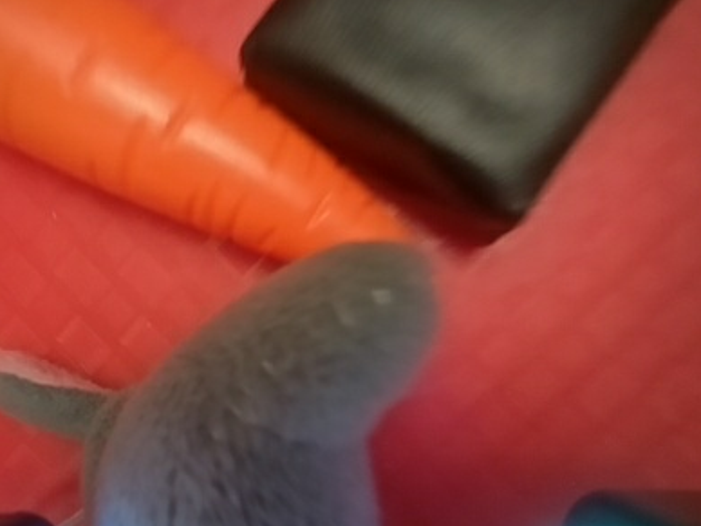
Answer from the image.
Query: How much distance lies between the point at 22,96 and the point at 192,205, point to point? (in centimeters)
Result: 2.6 cm
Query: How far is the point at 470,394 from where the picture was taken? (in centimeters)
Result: 9.8 cm
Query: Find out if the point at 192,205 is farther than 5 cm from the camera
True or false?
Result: true
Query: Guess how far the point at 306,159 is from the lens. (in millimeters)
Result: 83 mm
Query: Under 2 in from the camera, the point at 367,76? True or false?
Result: false
